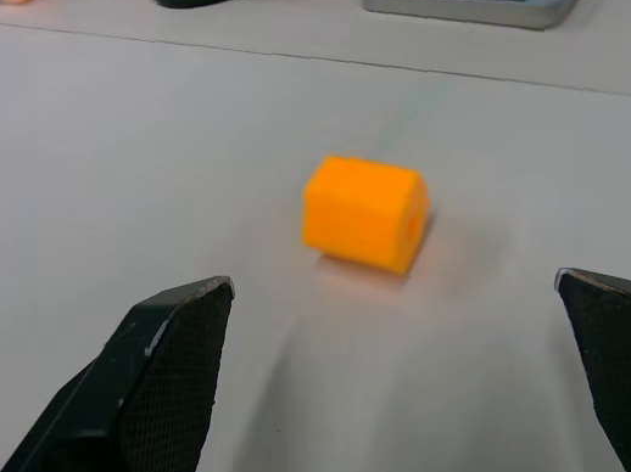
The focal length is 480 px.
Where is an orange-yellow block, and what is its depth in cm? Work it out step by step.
Position in the image: (366, 212)
Edge pixels: (351, 262), (379, 162)
Apparent size = √((379 − 351)² + (262 − 162)²) = 104 px
Physical size ≈ 2.9 cm
Distance from the camera = focal length × physical size ÷ apparent size = 480 × 2.9 ÷ 104 = 13.4 cm
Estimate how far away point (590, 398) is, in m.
0.107
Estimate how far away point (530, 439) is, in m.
0.105
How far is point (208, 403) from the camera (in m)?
0.088
